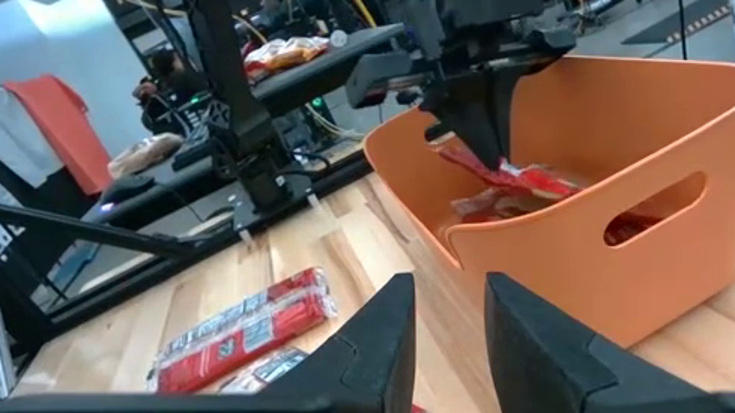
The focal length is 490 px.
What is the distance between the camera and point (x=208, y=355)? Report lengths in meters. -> 0.452 m.
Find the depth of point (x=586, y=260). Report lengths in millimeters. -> 224 mm.
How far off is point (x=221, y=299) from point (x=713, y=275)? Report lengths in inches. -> 18.6 in.
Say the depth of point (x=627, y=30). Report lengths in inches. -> 122.9 in.
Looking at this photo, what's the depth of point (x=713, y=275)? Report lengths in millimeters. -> 250 mm.
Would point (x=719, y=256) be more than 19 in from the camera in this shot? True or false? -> False.
